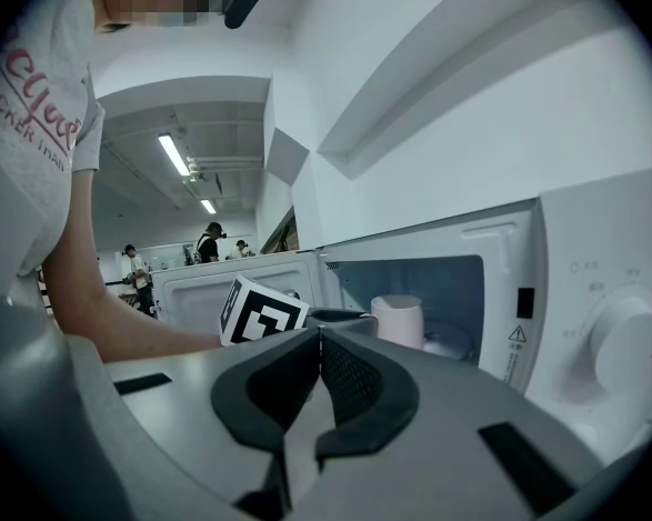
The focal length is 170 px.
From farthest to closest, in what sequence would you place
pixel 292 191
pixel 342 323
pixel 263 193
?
pixel 263 193, pixel 292 191, pixel 342 323

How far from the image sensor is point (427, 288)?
420mm

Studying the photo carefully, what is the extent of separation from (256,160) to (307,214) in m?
2.532

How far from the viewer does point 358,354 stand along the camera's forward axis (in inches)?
2.96

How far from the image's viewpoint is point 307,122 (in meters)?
0.681

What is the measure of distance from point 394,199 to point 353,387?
1.998ft

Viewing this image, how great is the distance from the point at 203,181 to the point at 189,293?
3.959m

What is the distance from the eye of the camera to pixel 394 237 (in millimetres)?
176

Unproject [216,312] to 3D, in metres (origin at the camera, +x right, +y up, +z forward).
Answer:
(-0.220, -0.108, 0.296)

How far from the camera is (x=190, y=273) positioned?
0.275 meters

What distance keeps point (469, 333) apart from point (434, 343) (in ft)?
0.273

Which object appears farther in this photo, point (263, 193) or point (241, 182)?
point (241, 182)

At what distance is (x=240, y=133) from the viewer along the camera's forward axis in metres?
2.136

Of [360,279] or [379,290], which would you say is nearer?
[360,279]

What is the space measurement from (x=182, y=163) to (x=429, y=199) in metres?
3.511

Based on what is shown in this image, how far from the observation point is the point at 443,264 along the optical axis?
366mm

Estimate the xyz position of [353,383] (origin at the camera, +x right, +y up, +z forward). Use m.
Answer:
(0.014, -0.062, 0.074)

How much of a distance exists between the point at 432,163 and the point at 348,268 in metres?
0.397

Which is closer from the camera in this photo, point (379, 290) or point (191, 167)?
point (379, 290)

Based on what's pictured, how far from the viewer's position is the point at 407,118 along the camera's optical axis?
0.412 m

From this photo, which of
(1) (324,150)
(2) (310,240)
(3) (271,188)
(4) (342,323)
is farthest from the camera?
(3) (271,188)

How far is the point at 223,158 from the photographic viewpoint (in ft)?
7.541

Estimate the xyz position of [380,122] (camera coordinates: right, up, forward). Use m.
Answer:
(0.215, 0.532, 0.513)
